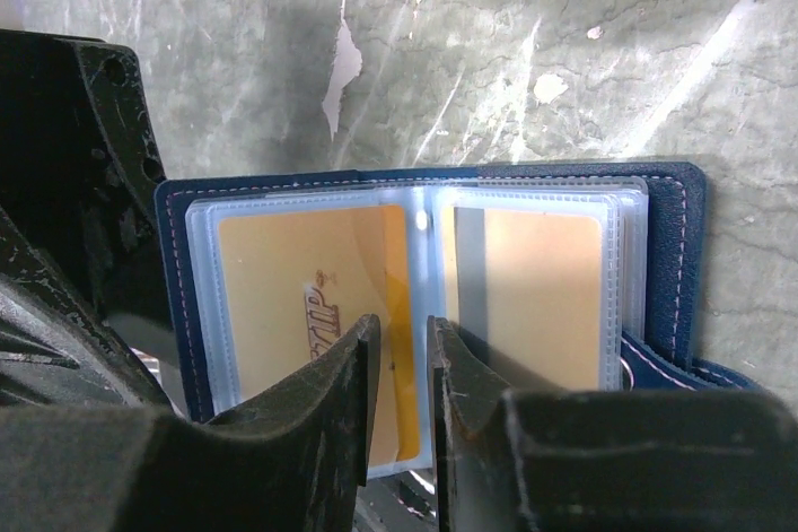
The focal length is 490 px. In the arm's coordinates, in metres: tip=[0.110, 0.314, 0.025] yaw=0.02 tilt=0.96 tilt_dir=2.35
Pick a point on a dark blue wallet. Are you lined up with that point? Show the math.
Dark blue wallet: pixel (660, 364)
Where the gripper would land, going straight down: (403, 330)
Gap right in the image ≈ 0.073 m
Gap up in the image ≈ 0.011 m (measured in the arm's xy plane; from this camera angle, the point appears below the landing spot)
Image right, in the arm's axes = (cos(yaw), sin(yaw)) = (cos(0.02), sin(0.02)) = (1.000, 0.020)
Image up, in the arm's axes = (-sin(yaw), cos(yaw)) = (-0.020, 1.000)
Move = gap right * image right + gap up * image up = 0.073 * (1.000, 0.020) + 0.011 * (-0.020, 1.000) = (0.073, 0.012) m
Goal = tip + move = (0.110, 0.314) + (0.073, 0.012) = (0.183, 0.326) m
Length of the move = sqrt(0.073^2 + 0.012^2) = 0.074 m
Lined up (within 0.02 m)? 0.074 >= 0.02, so no
